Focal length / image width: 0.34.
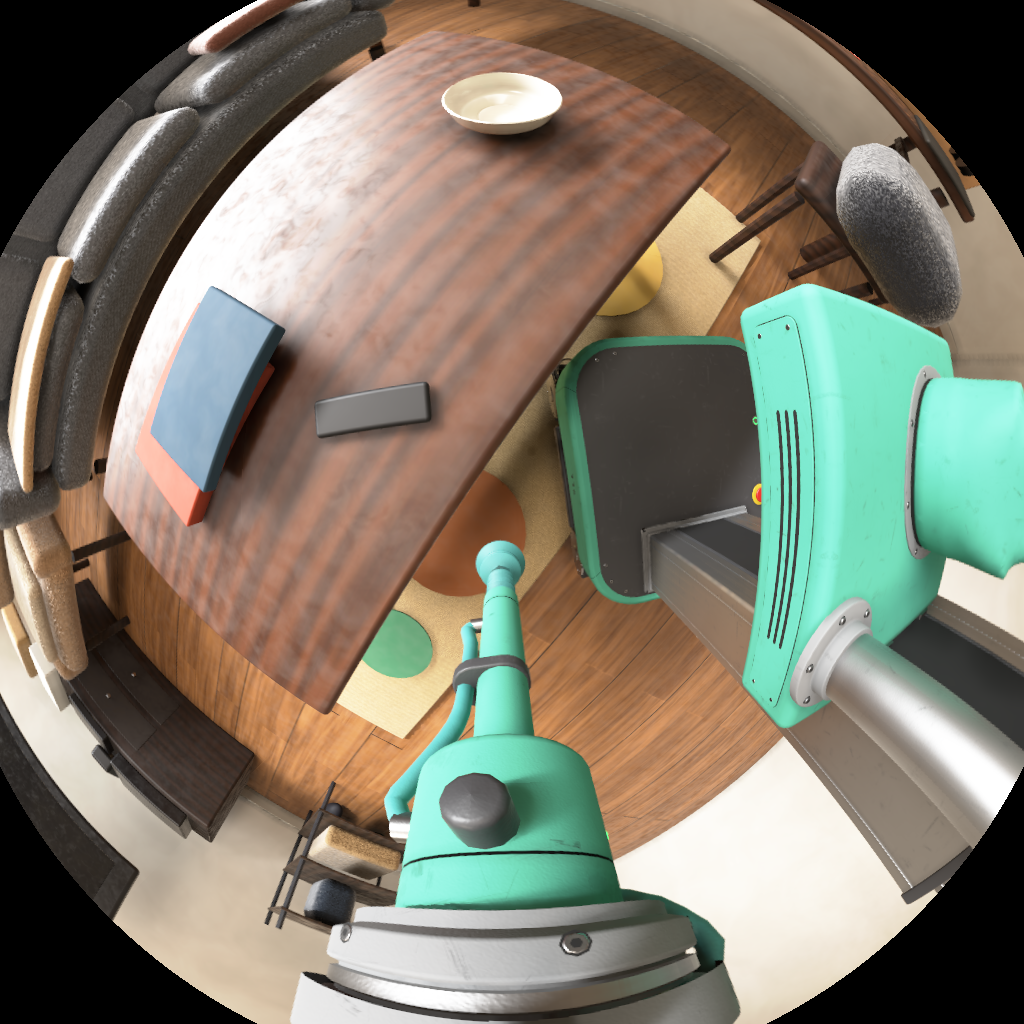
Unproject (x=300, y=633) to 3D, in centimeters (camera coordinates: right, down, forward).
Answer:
(-30.2, 17.4, 40.7)

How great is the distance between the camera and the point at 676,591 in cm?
53.3

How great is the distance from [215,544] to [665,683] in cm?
132.4

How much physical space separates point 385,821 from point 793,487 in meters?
2.168

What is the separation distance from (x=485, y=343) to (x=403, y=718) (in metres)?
1.195

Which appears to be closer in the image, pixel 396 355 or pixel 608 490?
pixel 396 355

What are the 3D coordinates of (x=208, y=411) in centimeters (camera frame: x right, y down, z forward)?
(-35.6, -11.8, 28.1)

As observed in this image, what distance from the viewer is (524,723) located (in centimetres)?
8.5

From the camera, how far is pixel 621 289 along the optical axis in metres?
0.757

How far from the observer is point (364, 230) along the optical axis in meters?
0.299

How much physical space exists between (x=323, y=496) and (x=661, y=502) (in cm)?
58.3

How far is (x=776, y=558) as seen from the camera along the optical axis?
193 millimetres

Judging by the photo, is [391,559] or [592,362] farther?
[592,362]

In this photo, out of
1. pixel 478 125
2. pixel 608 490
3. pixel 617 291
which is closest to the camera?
pixel 478 125

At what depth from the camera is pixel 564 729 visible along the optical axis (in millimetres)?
1074

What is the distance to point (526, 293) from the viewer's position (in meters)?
0.328

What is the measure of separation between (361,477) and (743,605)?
47.3cm

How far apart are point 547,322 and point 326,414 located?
0.870 feet

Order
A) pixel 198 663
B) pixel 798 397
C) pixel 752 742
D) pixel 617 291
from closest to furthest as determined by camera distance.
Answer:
1. pixel 798 397
2. pixel 617 291
3. pixel 198 663
4. pixel 752 742

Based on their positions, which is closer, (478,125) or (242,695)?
(478,125)

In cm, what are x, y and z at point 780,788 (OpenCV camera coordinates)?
(143.6, 147.9, 100.3)

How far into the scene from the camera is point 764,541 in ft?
0.683

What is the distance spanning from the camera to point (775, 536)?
19.3cm
